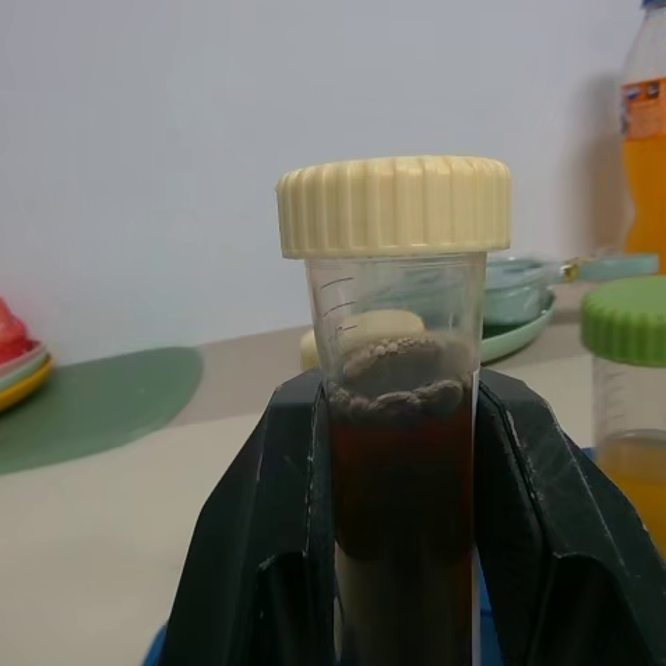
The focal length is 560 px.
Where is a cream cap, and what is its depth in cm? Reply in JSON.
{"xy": [415, 205], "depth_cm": 6.6}
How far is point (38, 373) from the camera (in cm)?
47.5
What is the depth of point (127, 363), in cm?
54.0
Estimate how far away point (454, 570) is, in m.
0.083
